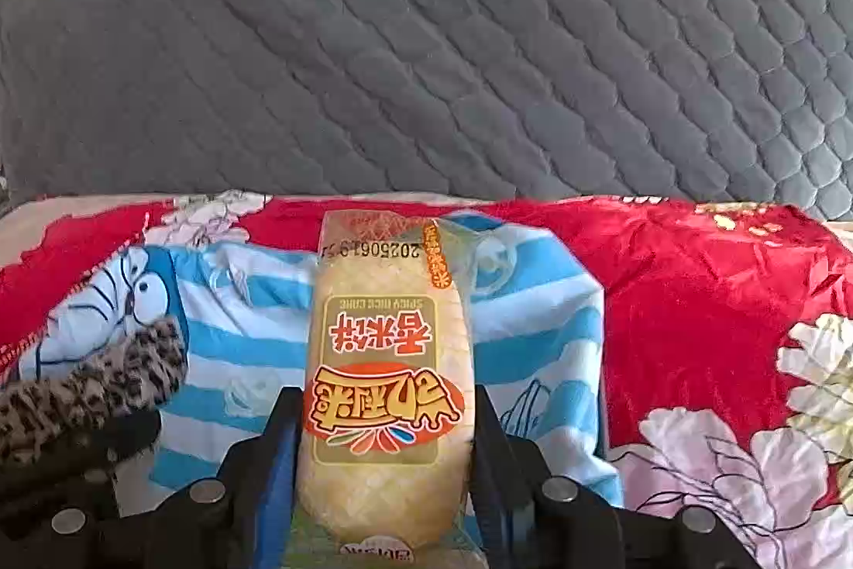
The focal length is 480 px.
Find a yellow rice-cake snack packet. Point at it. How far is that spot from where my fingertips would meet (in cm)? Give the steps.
Where the fingertips would meet: pixel (389, 407), depth ≈ 12.9 cm
Yellow rice-cake snack packet: pixel (383, 467), depth ≈ 9.2 cm
Forward = object depth - fingertip depth = 9.2 - 12.9 = -3.7 cm
Right of the fingertips ≈ -0.2 cm
Down from the fingertips ≈ 0.3 cm
Distance = √(forward² + right² + down²) = √((-3.7)² + (-0.2)² + 0.3²) = 3.7 cm
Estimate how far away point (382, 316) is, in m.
0.111
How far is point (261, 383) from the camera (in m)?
0.252
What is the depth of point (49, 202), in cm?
55.1
